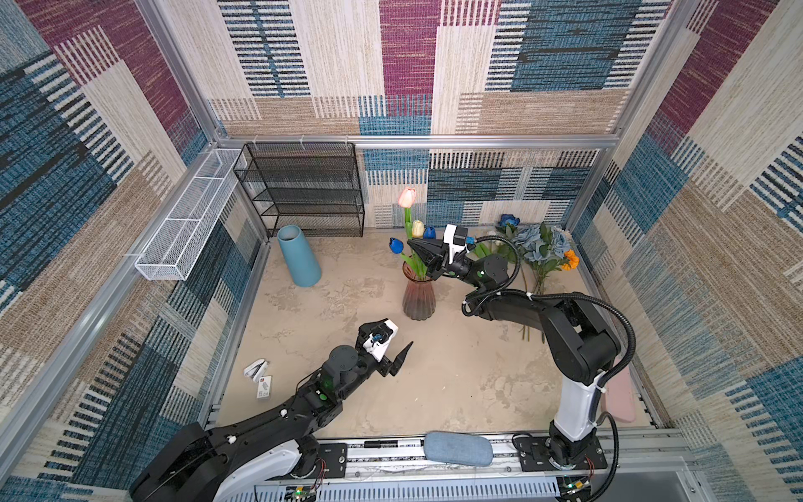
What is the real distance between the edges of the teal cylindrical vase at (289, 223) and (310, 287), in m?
0.24
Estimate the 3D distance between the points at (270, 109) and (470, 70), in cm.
56.2
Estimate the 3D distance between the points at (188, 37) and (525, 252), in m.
1.12
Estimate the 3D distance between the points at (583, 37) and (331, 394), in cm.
102.7
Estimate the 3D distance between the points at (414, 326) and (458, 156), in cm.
57.4
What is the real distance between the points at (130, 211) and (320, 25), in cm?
58.8
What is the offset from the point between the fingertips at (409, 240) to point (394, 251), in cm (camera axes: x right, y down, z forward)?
-3.7, 2.5, 6.6
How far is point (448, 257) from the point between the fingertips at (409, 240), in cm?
10.1
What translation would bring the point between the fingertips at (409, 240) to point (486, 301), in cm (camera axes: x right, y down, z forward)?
17.4, 14.1, -3.5
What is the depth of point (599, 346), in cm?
52.6
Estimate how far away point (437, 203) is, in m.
1.20
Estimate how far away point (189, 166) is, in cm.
84.9
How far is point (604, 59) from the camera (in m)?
0.83
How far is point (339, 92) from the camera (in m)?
0.87
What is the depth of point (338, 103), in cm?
89.0
